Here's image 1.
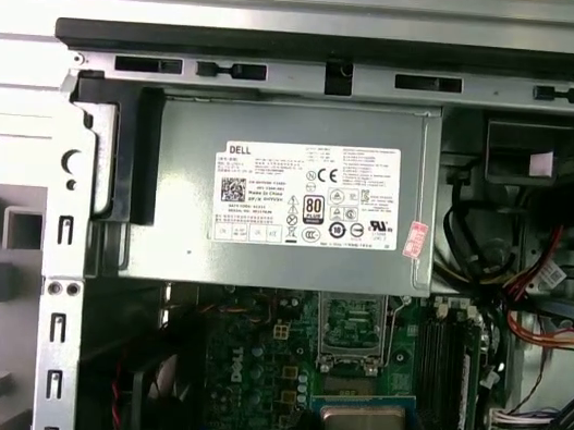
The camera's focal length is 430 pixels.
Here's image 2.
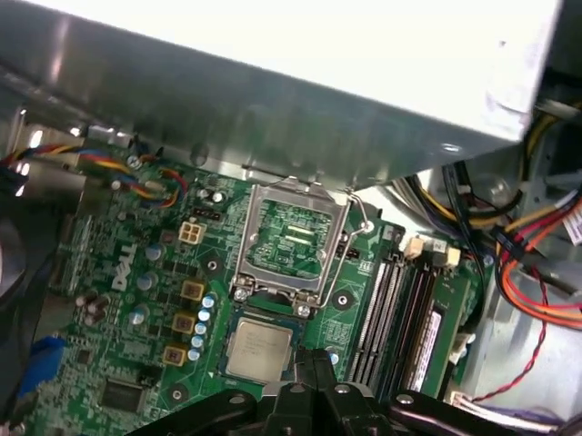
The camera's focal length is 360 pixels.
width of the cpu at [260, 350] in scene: 33 millimeters
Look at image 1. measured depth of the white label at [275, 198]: 181 millimeters
